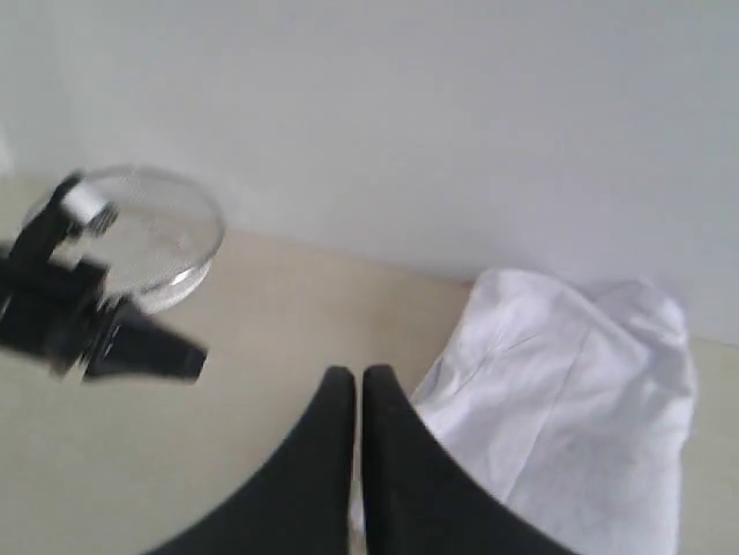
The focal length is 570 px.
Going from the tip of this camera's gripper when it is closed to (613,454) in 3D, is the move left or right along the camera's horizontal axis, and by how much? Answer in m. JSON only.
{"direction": "right", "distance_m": 0.192}

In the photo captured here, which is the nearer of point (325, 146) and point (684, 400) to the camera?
point (684, 400)

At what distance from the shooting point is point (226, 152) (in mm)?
737

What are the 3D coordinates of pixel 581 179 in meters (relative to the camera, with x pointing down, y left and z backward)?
(-0.070, -0.203, -0.544)

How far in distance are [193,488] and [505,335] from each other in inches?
12.62

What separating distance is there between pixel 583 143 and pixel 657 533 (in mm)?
319

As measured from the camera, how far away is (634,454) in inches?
17.45

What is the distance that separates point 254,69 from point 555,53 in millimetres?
323

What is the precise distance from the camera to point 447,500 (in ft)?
0.233

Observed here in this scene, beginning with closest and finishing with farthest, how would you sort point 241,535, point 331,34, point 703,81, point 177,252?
point 241,535 → point 703,81 → point 331,34 → point 177,252

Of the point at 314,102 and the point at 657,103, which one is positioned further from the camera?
the point at 314,102

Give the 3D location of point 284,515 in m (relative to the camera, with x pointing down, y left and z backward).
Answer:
(0.030, 0.010, -0.066)

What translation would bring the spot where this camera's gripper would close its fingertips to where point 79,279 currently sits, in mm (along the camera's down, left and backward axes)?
(-15, 184, -248)

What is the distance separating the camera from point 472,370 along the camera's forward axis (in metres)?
0.537

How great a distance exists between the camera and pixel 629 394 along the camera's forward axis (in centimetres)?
50.7

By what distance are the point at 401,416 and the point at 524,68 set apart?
0.470m

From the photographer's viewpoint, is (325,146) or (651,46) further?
(325,146)

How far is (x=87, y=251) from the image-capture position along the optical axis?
800 mm

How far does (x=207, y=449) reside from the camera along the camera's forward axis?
535 millimetres

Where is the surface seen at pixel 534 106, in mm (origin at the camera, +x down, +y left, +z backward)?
(-133, -151, -520)

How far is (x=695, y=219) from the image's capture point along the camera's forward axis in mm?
518

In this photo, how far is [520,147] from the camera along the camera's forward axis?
1.806 feet

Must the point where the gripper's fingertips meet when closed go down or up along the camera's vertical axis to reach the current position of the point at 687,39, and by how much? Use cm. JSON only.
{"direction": "up", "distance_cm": 19.3}

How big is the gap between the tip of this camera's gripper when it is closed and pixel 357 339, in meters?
0.522

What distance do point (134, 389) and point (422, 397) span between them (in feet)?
1.004

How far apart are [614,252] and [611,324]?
72 millimetres

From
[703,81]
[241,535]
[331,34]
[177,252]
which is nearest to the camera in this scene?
[241,535]
